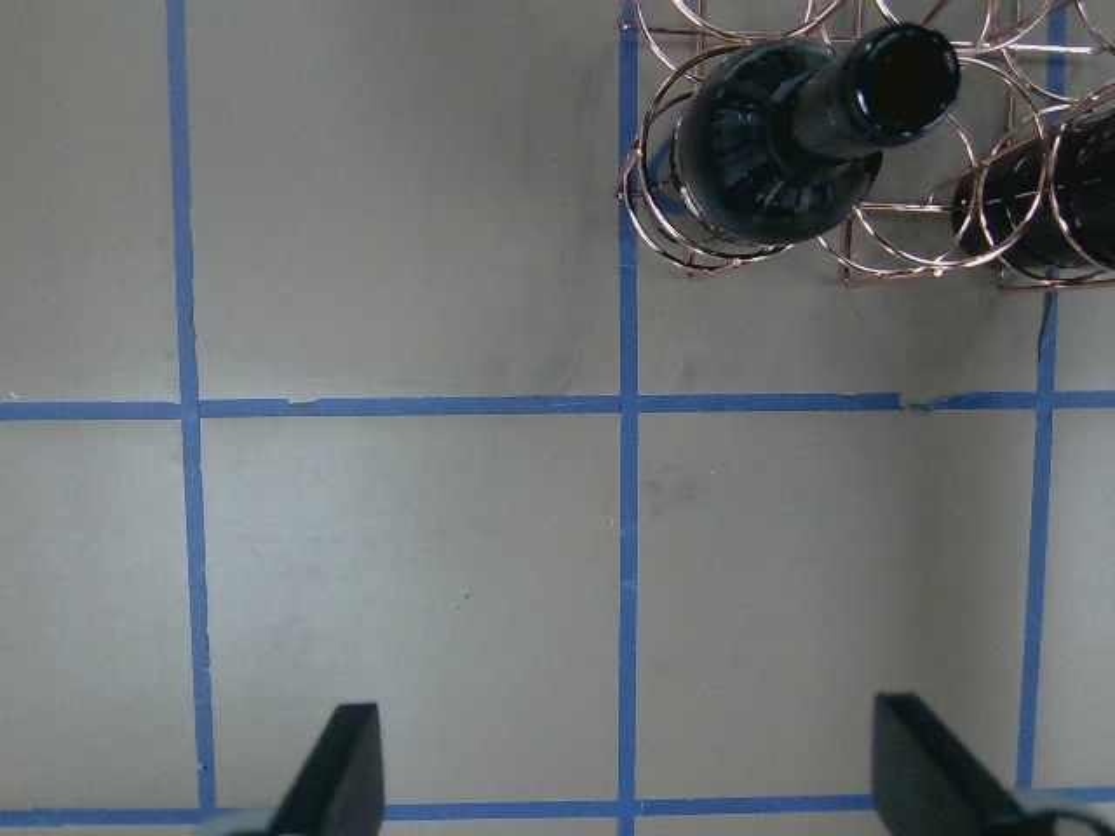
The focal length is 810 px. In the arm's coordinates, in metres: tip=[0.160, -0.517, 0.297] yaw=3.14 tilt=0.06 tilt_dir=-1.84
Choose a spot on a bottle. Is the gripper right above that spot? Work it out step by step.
Bottle: at (788, 126)
Spot straight below the gripper: (576, 502)
Gap right in the picture ≈ 0.059 m
Gap up in the picture ≈ 0.141 m
Picture right, in the arm's axes = (cos(yaw), sin(yaw)) = (cos(3.14), sin(3.14)) = (-1.000, 0.002)
Picture up, in the arm's axes = (-sin(yaw), cos(yaw)) = (-0.002, -1.000)
Move = gap right × picture right + gap up × picture up = 0.059 × (-1.000, 0.002) + 0.141 × (-0.002, -1.000) = (-0.059, -0.141) m
Goal = tip + move = (0.160, -0.517) + (-0.059, -0.141) = (0.101, -0.658) m
Distance to move = √((-0.059)² + (-0.141)²) = 0.153 m
Lined up (within 0.02 m)? 0.153 ≥ 0.02, so no
